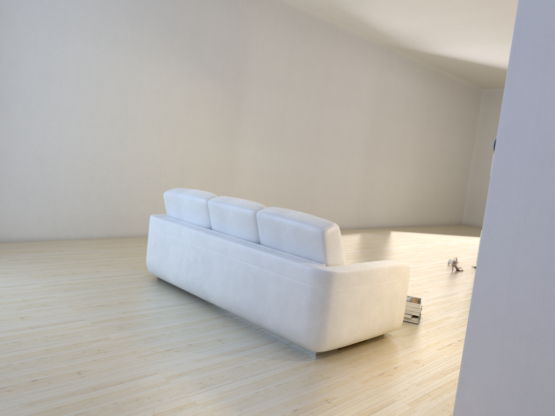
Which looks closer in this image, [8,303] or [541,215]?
[541,215]

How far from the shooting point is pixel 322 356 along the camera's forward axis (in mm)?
3007

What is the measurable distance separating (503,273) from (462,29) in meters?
6.74

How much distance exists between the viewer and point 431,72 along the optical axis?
10.6 m

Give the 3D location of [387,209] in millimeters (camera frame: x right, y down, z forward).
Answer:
(2325, 40, 10183)

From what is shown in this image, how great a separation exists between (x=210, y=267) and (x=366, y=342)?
4.11ft

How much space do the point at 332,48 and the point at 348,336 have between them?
630 centimetres

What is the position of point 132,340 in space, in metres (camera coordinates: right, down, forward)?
(-0.88, 0.81, 2.93)

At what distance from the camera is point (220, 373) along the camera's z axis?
8.60 feet

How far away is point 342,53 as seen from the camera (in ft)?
27.6

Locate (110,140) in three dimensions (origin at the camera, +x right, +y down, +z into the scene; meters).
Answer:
(-1.99, -0.81, 5.72)

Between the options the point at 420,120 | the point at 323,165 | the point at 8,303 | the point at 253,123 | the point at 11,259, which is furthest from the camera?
the point at 420,120

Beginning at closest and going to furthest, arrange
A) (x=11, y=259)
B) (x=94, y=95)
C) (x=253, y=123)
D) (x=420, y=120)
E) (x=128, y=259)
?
(x=11, y=259), (x=128, y=259), (x=94, y=95), (x=253, y=123), (x=420, y=120)

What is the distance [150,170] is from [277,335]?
3582mm

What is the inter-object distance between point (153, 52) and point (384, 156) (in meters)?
5.44

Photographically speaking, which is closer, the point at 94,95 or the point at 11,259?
the point at 11,259

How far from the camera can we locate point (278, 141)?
7.65 metres

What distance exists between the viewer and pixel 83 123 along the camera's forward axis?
5.47m

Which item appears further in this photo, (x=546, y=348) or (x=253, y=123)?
(x=253, y=123)

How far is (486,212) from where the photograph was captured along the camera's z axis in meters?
2.17

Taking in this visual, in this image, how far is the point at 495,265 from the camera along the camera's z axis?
214cm

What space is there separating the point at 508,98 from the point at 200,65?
16.4 ft

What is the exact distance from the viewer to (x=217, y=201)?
12.1 ft
